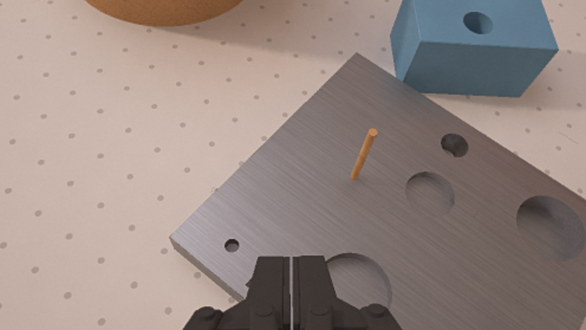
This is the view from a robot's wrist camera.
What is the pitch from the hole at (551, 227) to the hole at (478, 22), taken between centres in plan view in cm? 12.5 cm
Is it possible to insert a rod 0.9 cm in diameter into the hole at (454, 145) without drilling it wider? Yes
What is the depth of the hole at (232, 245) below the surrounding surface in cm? 0.7 cm
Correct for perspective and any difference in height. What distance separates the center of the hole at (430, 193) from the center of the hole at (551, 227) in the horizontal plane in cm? 6.8 cm
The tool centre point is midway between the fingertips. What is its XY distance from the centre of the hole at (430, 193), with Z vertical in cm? 10.5 cm
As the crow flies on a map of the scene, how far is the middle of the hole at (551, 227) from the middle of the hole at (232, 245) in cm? 17.3 cm
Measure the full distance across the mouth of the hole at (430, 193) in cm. 2.8 cm
